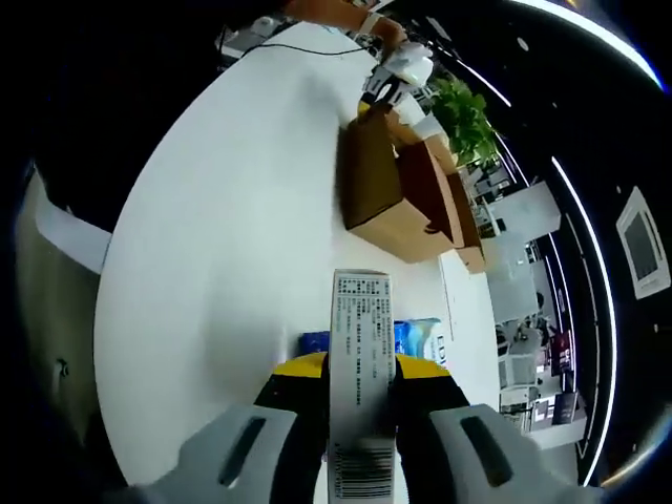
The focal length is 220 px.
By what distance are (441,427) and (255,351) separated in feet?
0.517

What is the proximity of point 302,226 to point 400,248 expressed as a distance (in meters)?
0.162

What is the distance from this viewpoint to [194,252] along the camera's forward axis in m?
0.149

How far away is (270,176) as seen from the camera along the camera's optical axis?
0.749 ft

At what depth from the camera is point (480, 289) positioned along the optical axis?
0.786 meters

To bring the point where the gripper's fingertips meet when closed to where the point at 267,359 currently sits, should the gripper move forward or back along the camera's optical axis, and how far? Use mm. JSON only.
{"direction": "forward", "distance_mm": 37}

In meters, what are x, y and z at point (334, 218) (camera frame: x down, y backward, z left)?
(-0.049, -0.284, 0.020)

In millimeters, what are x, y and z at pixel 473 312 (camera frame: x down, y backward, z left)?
(179, -622, -396)

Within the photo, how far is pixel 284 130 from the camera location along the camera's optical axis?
10.45 inches

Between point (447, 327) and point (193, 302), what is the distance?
0.472 meters

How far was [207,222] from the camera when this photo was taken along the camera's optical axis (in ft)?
0.535

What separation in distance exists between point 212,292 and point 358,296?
12.6 cm

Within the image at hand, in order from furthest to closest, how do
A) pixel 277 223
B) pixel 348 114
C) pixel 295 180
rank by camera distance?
1. pixel 348 114
2. pixel 295 180
3. pixel 277 223

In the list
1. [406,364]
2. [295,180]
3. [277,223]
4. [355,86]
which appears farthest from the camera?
[355,86]

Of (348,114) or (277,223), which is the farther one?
(348,114)

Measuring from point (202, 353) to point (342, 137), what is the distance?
1.305ft

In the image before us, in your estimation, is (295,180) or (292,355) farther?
(295,180)

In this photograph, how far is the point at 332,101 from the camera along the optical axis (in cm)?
40.3

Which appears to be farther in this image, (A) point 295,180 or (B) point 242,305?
(A) point 295,180

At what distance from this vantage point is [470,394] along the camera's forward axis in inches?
18.35

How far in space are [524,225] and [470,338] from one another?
457.8 cm

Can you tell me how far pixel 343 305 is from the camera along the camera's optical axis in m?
0.095

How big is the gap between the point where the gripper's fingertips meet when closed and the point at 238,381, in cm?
11.0

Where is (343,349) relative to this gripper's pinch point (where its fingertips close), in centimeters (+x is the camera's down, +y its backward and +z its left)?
(-1.7, 4.1, 1.4)

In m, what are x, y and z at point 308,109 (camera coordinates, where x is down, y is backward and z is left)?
(-0.261, -0.325, 0.074)

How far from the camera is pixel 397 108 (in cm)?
82.6

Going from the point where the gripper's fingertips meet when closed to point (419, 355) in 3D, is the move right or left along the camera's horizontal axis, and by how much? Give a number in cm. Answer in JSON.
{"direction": "right", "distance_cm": 6.5}
